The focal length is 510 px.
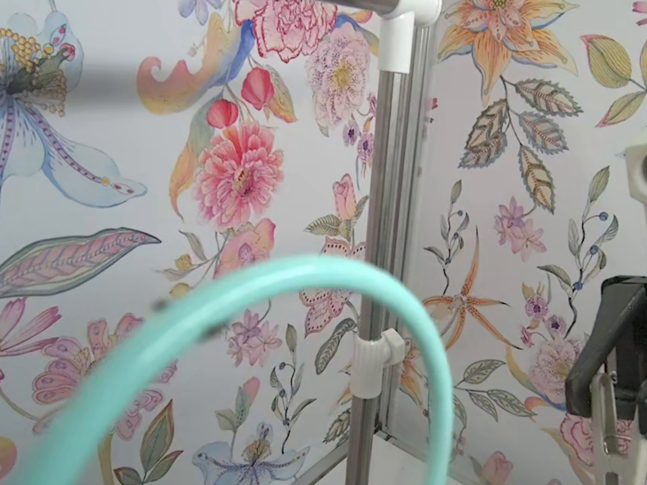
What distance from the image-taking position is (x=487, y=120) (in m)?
0.76

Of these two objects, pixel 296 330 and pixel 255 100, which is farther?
pixel 296 330

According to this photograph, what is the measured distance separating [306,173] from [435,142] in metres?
0.24

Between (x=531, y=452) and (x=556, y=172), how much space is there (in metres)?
0.45

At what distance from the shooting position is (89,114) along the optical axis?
51.0cm

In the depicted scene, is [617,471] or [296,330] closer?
[617,471]

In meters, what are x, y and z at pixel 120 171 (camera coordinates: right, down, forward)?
(-0.188, -0.062, 0.544)

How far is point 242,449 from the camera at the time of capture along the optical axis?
2.521 feet

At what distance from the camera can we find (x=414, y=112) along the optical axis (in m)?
0.82

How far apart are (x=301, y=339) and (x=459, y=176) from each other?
352mm

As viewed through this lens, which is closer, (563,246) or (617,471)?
(617,471)

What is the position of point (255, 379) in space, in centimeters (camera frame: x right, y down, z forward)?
(-9.0, 18.7, 75.5)

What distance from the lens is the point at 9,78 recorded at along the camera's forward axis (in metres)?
0.46

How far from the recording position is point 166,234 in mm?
596

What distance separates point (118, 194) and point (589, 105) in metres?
0.58

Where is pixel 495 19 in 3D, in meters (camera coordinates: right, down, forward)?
(0.256, -0.304, 0.727)

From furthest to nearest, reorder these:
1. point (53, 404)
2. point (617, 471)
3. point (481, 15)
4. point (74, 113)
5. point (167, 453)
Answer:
point (481, 15) > point (167, 453) > point (53, 404) > point (74, 113) > point (617, 471)

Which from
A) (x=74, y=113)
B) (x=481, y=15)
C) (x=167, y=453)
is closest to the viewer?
(x=74, y=113)

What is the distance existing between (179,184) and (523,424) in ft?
2.08

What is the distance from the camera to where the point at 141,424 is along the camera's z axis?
2.075 ft

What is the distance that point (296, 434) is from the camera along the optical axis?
0.86 m

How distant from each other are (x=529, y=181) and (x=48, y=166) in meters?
0.59

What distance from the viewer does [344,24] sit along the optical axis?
71.0 cm
